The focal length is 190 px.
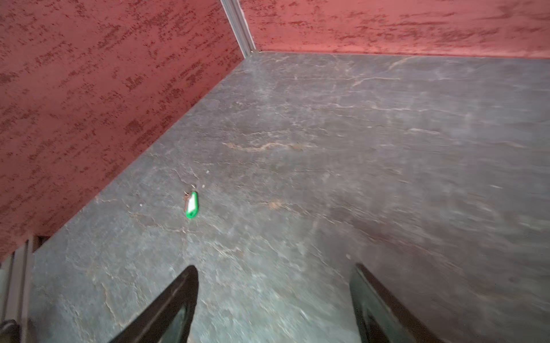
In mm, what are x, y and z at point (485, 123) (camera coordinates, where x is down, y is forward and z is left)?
(-46, 223, -247)

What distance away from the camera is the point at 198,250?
0.874 ft

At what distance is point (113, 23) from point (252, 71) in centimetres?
30.8

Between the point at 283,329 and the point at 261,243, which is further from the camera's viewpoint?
the point at 261,243

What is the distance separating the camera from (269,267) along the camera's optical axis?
220mm

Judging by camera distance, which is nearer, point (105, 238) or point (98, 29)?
point (105, 238)

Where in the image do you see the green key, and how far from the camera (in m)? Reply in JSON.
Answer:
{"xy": [192, 205], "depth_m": 0.317}

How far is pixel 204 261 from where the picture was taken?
0.254 meters

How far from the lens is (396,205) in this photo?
0.687 ft

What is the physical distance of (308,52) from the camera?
0.466 m

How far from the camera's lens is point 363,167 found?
0.813 feet

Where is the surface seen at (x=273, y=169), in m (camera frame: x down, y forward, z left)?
(0.005, 0.298, -0.003)

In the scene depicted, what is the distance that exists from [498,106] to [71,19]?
697mm

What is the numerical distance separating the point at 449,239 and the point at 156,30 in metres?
0.649

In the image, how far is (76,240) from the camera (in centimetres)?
37.5

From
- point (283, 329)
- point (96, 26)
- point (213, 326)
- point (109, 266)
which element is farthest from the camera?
point (96, 26)

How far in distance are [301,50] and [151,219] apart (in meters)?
0.478

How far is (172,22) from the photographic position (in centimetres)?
48.7
